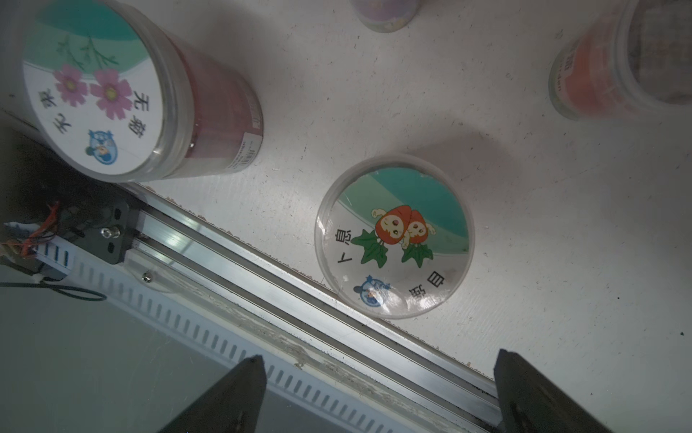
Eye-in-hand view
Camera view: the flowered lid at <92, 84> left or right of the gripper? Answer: left
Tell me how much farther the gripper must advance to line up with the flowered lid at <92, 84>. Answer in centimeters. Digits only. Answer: 6.9
